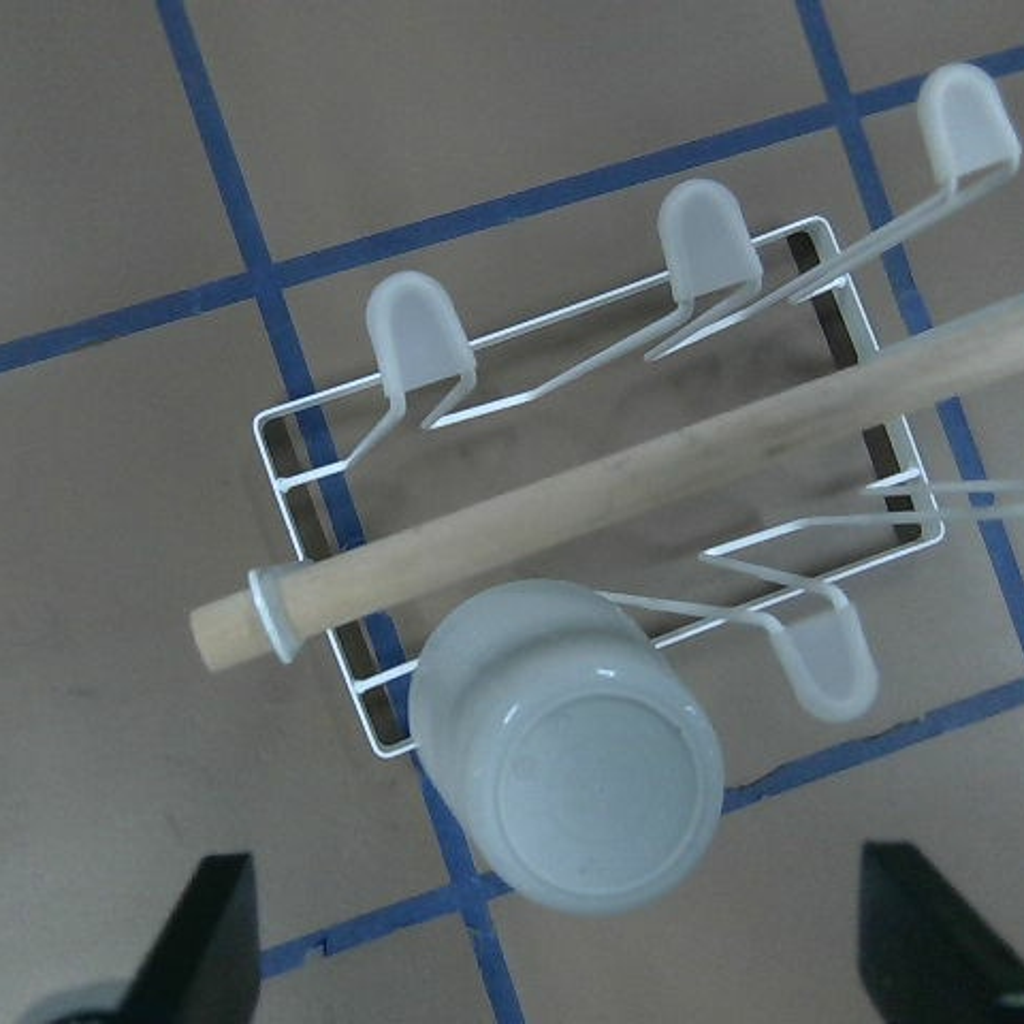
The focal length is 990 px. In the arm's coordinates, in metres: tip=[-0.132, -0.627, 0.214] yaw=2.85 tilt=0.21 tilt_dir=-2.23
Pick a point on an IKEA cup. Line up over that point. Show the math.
IKEA cup: at (570, 745)
Spot straight below the gripper: (519, 815)
Error right in the picture ≈ 0.011 m
Error up in the picture ≈ 0.014 m
Picture right, in the arm's axes = (cos(yaw), sin(yaw)) = (cos(2.85), sin(2.85)) = (-0.958, 0.287)
Picture up, in the arm's axes = (-sin(yaw), cos(yaw)) = (-0.287, -0.958)
Move = error right · picture right + error up · picture up = 0.011 · (-0.958, 0.287) + 0.014 · (-0.287, -0.958) = (-0.015, -0.010) m
New position = tip + move = (-0.132, -0.627) + (-0.015, -0.010) = (-0.147, -0.637) m
Distance to move = √((-0.015)² + (-0.010)²) = 0.018 m
Lined up to begin with (within 0.02 m)? 0.018 < 0.02, so yes
